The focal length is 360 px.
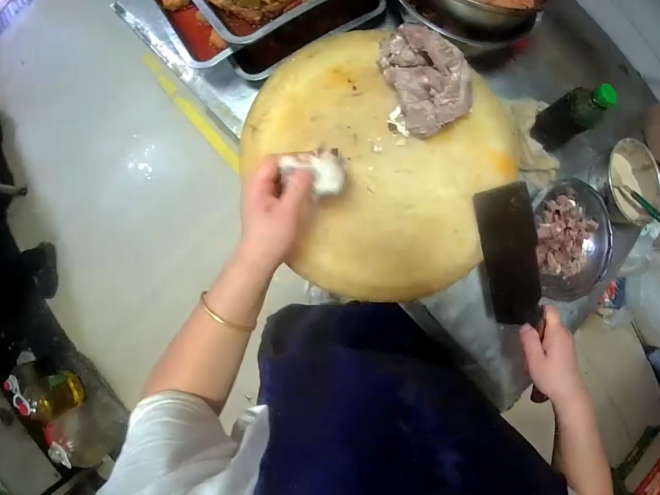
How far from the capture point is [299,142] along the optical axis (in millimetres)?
492

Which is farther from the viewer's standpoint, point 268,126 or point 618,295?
point 618,295

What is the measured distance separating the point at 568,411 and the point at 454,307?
0.259 m

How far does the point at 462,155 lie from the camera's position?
49.0 centimetres

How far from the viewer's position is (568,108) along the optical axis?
16.61 inches

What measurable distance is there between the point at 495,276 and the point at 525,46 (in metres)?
0.431

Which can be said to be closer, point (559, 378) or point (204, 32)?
point (559, 378)

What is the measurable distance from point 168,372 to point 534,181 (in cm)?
60.3

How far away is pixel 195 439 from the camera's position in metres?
0.253

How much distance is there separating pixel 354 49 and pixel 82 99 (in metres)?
1.270

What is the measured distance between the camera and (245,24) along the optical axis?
17.10 inches

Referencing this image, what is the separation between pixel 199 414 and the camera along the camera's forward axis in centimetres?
29.3

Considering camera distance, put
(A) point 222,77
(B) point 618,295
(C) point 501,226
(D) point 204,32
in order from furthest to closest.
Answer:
(B) point 618,295 → (A) point 222,77 → (D) point 204,32 → (C) point 501,226

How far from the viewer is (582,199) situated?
51.5 centimetres

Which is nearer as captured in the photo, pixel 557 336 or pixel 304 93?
pixel 557 336

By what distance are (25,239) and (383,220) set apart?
1.745 m

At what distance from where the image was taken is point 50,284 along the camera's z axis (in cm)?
127.9

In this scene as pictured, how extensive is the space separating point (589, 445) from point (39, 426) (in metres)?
1.849

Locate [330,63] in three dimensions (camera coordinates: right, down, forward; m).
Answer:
(0.002, -0.279, 0.493)

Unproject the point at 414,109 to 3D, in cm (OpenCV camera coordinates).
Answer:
(11.7, -18.7, 45.5)

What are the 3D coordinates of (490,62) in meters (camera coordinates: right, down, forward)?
(0.283, -0.317, 0.516)

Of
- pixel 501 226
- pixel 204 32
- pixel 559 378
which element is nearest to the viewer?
pixel 559 378

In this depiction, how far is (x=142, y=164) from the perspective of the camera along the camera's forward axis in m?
1.299
